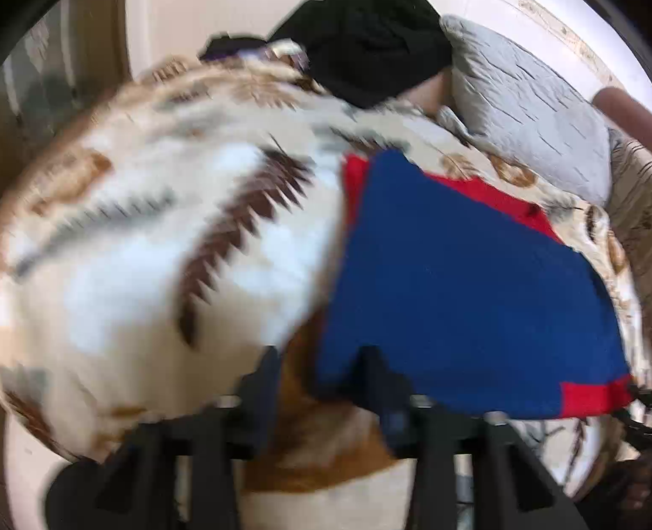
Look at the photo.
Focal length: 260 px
1. Which of these is closer to the viewer: the leaf-print blanket at (160, 265) or the spot at (339, 253)?
The closer one is the leaf-print blanket at (160, 265).
2. What depth would a depth sensor at the camera report for the spot at (269, 236)?
Roughly 18.6 centimeters from the viewpoint.
3. Along the viewing direction, how far away is the spot at (177, 405)?
10.4 centimeters, roughly.
